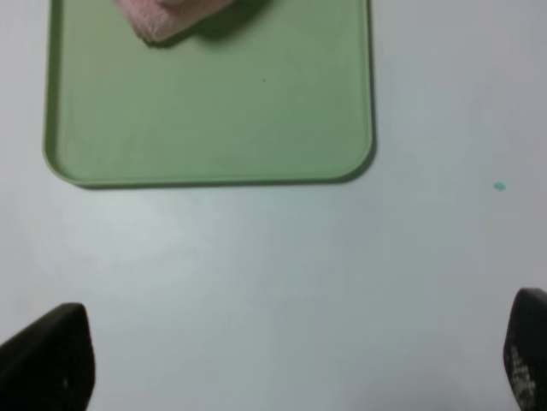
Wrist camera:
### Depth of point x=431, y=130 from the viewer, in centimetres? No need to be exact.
42 centimetres

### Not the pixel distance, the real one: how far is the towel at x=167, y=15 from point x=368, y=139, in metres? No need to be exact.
0.19 metres

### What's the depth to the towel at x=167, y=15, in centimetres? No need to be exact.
41 centimetres

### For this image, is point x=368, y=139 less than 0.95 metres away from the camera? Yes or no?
Yes

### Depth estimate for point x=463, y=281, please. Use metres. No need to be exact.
0.40 metres

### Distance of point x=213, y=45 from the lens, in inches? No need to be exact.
17 inches

